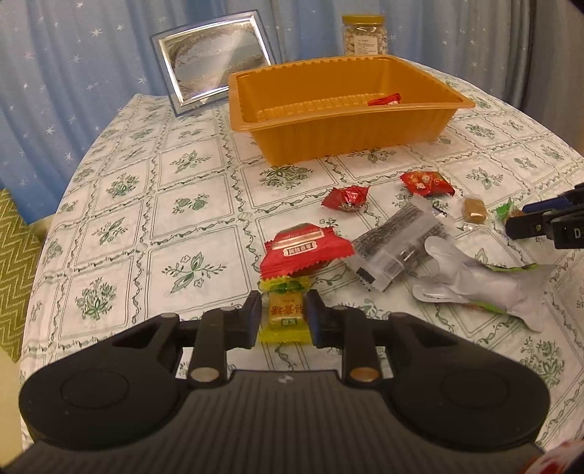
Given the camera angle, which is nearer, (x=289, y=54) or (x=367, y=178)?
(x=367, y=178)

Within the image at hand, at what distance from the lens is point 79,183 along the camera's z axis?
1.113 feet

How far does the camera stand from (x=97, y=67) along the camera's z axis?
20.13 inches

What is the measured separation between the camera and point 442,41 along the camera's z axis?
0.68m

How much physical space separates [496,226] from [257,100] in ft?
1.16

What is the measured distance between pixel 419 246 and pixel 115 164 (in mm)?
414

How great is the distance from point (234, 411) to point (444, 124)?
0.33 metres

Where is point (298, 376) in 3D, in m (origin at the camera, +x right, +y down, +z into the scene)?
(0.003, 0.036, 0.060)

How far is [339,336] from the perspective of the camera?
0.09 metres

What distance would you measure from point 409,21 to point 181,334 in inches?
43.33

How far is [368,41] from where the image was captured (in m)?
0.44

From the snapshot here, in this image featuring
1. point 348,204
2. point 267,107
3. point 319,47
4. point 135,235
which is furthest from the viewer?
point 319,47

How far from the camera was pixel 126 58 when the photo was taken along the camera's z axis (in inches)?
20.81

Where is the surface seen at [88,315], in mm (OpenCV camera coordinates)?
(-168, 72, 179)

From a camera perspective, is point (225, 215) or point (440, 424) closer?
point (440, 424)

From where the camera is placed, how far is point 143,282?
198mm

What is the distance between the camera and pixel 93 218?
27.1 cm

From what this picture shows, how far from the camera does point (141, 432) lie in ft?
0.12

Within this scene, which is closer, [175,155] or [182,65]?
[175,155]

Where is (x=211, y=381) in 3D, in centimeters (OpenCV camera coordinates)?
(-1.8, 3.6, 5.7)

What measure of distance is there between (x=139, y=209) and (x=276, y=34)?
0.63m

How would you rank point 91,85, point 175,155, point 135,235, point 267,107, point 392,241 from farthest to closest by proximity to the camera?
1. point 91,85
2. point 267,107
3. point 175,155
4. point 135,235
5. point 392,241

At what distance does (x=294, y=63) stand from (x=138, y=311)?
0.38 meters
